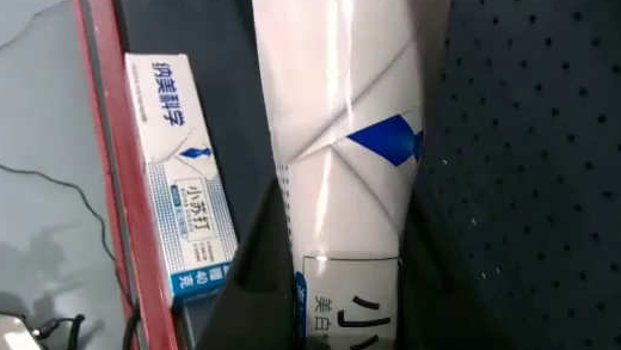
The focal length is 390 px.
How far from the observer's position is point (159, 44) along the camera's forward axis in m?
0.422

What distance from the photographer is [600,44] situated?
0.310 metres

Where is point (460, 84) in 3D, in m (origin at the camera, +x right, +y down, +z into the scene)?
(0.154, -0.093, 0.414)

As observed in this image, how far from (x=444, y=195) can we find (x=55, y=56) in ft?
4.386

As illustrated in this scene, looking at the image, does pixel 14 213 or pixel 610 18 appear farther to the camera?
pixel 14 213

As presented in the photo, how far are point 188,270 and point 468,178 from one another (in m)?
0.290

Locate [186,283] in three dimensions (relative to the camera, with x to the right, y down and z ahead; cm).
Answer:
(-9.0, 7.9, 27.9)

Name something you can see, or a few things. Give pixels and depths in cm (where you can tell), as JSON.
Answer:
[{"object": "held box", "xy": [351, 129]}, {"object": "white box", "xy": [185, 178], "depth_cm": 32.0}]

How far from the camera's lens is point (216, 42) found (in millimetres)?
449

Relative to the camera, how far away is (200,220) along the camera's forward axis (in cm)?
30.6

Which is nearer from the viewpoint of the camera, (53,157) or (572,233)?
(572,233)

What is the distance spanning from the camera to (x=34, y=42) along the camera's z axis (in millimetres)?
1265

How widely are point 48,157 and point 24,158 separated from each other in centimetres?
6.6

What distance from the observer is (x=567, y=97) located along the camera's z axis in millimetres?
331

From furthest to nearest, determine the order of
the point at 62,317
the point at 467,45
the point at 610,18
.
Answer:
the point at 62,317 → the point at 467,45 → the point at 610,18

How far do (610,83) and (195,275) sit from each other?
0.344 m

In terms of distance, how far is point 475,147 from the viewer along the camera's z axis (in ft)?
1.321

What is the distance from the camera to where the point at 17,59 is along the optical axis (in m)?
1.235
